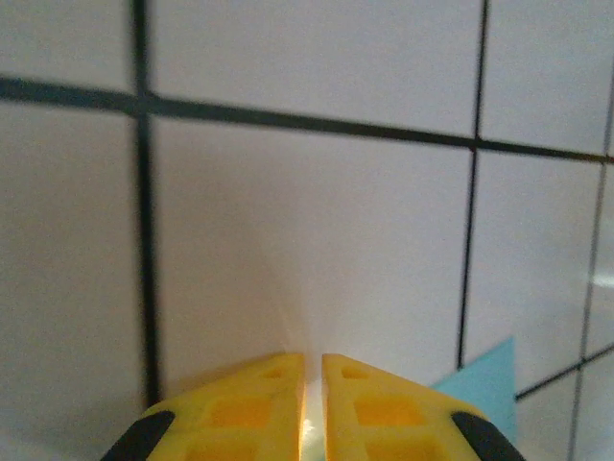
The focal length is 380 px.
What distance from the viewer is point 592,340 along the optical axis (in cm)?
19.1

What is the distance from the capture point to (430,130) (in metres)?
0.109

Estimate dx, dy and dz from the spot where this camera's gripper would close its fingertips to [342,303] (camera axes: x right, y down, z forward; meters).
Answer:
(0.008, -0.016, 0.006)

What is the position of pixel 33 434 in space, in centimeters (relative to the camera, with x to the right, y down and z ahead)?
(-4.7, 3.5, 6.6)

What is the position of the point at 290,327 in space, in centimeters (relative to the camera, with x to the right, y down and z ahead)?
(-0.4, 2.3, 9.2)

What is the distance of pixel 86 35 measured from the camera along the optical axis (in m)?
0.063

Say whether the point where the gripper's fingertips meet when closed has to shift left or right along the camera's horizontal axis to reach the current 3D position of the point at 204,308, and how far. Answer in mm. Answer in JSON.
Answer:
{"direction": "left", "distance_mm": 22}

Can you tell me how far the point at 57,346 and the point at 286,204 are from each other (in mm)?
52

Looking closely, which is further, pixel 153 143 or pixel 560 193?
pixel 560 193

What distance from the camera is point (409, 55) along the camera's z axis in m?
0.102

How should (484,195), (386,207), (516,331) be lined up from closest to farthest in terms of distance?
(386,207) → (484,195) → (516,331)

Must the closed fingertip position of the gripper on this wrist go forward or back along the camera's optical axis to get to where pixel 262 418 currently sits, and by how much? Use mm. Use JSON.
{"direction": "back", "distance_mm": 22}

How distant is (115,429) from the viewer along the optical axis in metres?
0.073

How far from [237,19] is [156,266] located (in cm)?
5.2

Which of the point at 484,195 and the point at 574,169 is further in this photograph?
the point at 574,169

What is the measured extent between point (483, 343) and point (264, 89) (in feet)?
0.383

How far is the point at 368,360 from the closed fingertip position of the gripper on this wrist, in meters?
0.022

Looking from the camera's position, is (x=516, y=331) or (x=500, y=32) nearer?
(x=500, y=32)

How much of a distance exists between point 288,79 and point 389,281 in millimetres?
61

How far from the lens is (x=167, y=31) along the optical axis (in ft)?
0.228

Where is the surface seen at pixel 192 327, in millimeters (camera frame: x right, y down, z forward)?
(-23, 20, 79)

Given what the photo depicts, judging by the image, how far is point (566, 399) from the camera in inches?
7.21

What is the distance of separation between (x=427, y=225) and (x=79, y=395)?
0.095m

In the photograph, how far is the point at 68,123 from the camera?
0.063 metres

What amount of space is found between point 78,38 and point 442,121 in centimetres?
9.3

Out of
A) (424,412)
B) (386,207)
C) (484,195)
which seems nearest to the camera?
(424,412)

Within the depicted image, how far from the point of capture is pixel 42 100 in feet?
0.200
